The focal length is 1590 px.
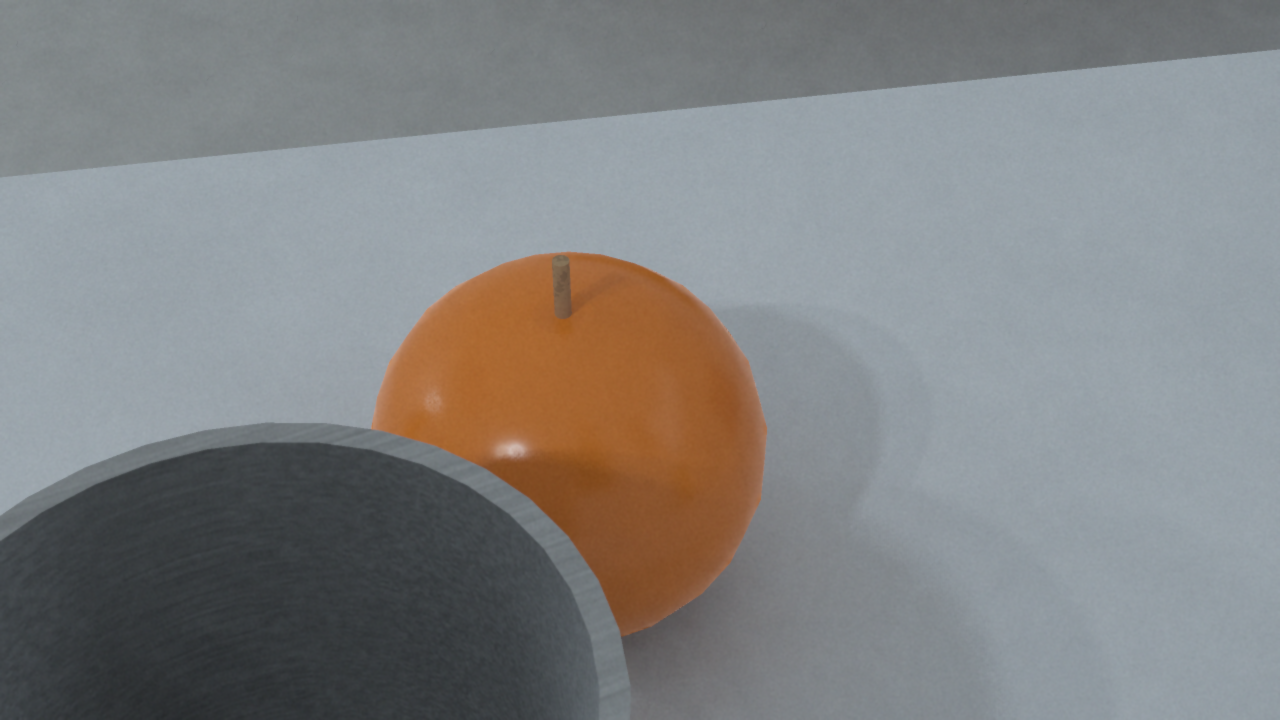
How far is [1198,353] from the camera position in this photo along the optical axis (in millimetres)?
308

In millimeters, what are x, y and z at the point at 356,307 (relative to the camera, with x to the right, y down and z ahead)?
(-57, -10, 318)

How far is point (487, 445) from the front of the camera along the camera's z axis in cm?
22.3

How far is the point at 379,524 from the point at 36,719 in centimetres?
4.4

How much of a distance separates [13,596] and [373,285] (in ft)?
0.516

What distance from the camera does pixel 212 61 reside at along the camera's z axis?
147.3cm

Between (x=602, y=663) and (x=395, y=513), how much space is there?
0.037 meters

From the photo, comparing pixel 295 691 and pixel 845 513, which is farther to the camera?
pixel 845 513

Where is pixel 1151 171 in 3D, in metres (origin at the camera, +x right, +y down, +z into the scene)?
(0.112, -0.041, 0.348)

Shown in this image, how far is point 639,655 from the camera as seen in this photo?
25.8 cm

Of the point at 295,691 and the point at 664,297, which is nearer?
the point at 295,691

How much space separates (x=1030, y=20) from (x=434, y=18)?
0.570 metres

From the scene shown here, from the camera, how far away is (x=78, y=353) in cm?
30.9

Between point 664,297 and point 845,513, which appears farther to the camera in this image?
point 845,513

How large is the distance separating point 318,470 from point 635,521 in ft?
0.192

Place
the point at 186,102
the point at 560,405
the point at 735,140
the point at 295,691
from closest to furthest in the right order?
the point at 295,691 → the point at 560,405 → the point at 735,140 → the point at 186,102

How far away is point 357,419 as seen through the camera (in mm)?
296

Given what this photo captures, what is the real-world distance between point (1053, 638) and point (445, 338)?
0.111 metres

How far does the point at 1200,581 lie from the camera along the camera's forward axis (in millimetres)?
269

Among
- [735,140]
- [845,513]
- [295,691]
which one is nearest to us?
[295,691]

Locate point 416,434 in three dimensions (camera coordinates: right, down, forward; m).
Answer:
(-0.032, 0.011, 0.230)

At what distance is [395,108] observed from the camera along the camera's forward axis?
141.9 cm

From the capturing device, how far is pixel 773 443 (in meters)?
0.291
